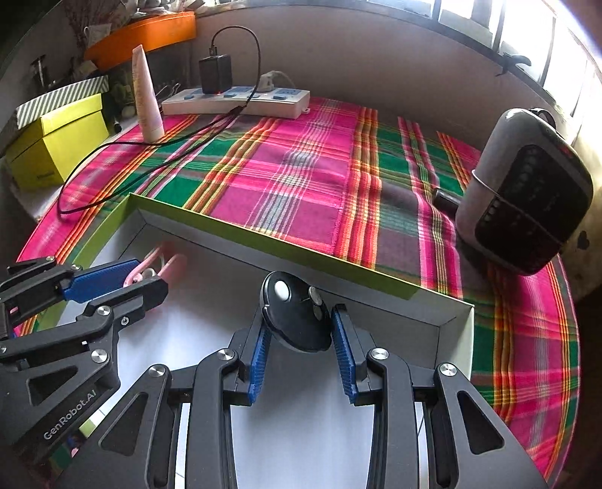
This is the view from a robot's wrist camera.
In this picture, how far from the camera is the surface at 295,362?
11.3 centimeters

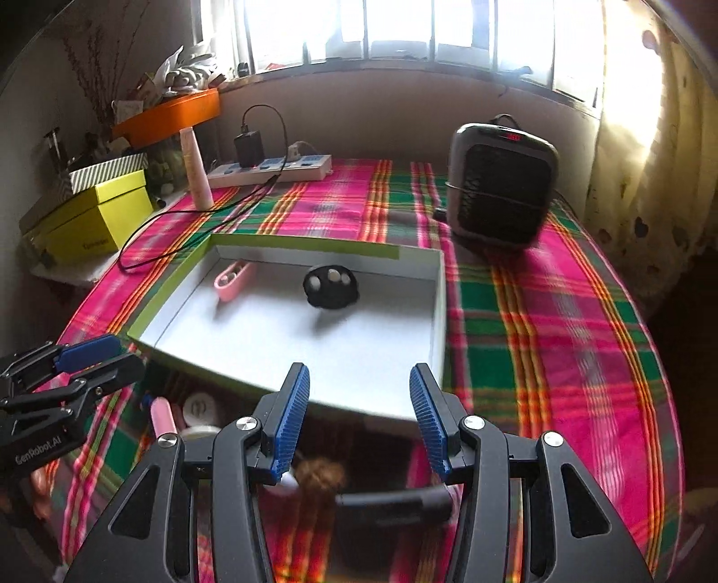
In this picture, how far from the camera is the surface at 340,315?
22.2 centimeters

